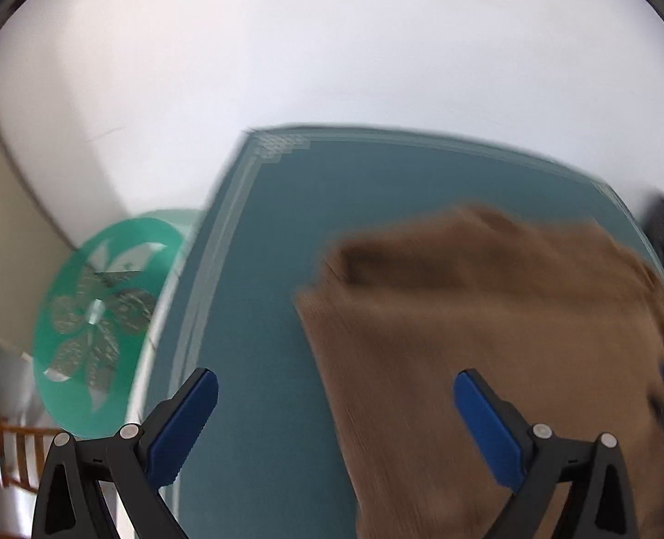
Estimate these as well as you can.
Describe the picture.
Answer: A black gripper with blue pads is held over a brown cloth on a dark blue-green surface, with a green round object with a flower design to the left and a white wall behind.
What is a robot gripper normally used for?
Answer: It is normally used for grasping and holding objects.
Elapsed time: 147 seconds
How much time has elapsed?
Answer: 147 seconds have elapsed.
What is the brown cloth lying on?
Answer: The brown cloth is lying on a dark blue-green surface with a pale line border.
Range to the spot at pixel (353,153)? A rough figure will do. Don't use digits.
Answer: thirty-six centimetres
